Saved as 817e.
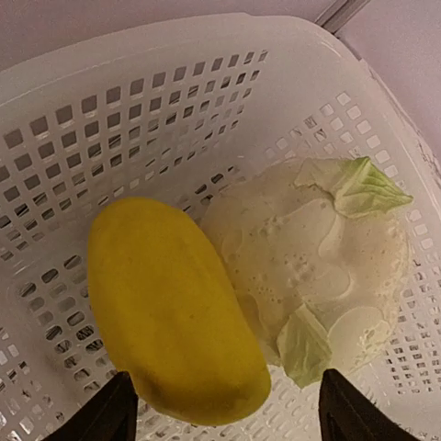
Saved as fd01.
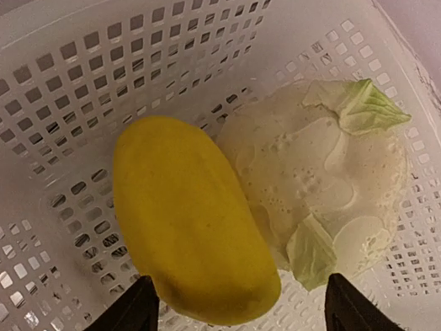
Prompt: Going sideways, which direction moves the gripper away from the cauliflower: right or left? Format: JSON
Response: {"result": "left"}

